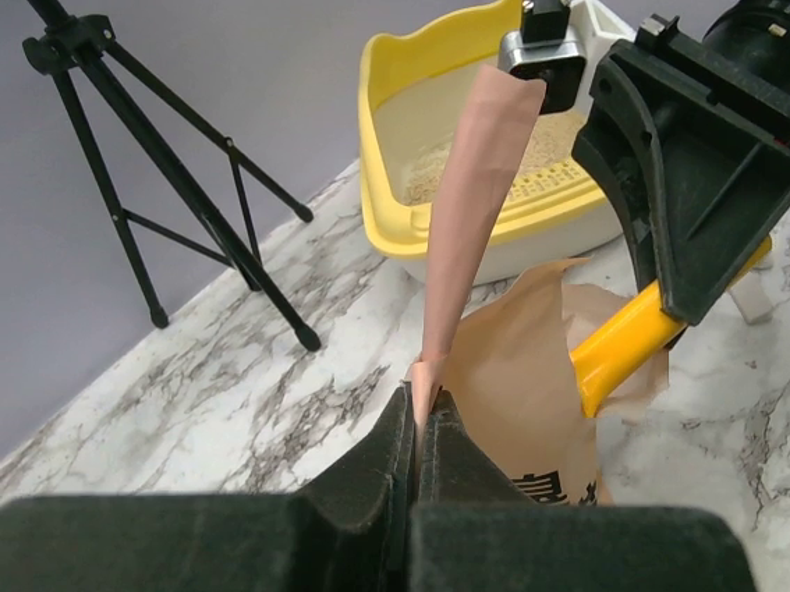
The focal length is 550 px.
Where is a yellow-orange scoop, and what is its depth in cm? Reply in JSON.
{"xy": [638, 329], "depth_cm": 22.0}
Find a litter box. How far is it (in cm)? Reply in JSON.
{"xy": [415, 77], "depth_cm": 69.3}
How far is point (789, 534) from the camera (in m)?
0.325
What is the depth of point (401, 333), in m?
0.534
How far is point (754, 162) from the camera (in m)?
0.224
